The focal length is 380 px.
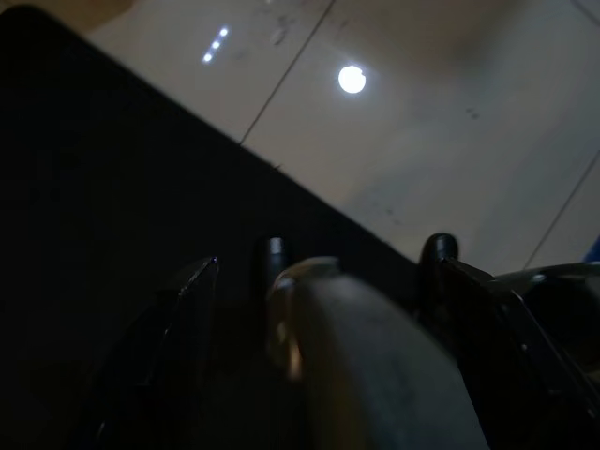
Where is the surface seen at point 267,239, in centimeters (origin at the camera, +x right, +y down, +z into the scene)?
(-5.6, 2.4, 60.8)

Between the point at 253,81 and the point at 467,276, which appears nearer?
the point at 467,276

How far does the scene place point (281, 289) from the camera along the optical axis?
1.064ft

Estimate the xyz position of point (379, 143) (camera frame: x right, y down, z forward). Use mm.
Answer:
(133, -140, 668)

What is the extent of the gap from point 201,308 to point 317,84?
0.61 metres

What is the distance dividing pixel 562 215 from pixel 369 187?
0.39 metres

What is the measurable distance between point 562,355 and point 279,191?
0.56 metres

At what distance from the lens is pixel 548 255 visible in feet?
2.49

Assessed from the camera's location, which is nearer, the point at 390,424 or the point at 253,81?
the point at 390,424

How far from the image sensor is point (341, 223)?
62.3cm

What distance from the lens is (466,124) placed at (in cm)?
67.9

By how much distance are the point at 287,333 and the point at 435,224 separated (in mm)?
482

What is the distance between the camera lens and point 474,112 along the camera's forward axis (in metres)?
0.68

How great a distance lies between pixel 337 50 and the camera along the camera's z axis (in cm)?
63.9

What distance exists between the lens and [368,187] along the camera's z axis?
26.66 inches

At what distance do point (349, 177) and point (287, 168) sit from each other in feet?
0.36

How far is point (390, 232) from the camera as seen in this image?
69.6cm

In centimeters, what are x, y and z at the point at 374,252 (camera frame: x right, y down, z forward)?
(11.5, 4.6, 61.9)

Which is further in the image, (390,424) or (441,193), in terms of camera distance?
(441,193)

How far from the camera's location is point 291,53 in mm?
643
